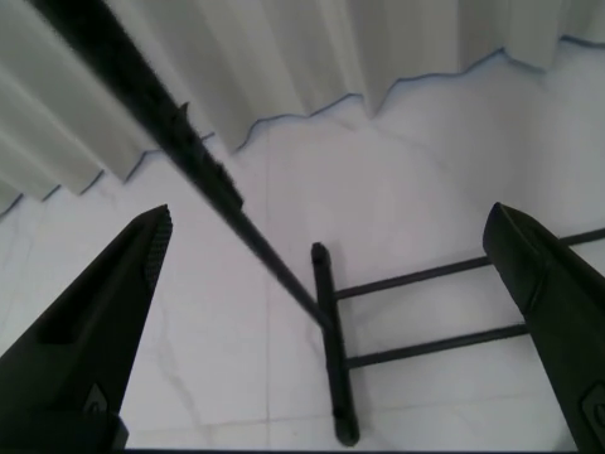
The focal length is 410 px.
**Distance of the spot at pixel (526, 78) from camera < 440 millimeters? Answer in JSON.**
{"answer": false}

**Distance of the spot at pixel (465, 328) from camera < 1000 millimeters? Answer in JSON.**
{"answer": true}

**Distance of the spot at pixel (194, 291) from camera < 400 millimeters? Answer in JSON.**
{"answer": false}

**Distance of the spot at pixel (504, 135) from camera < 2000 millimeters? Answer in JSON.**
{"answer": true}

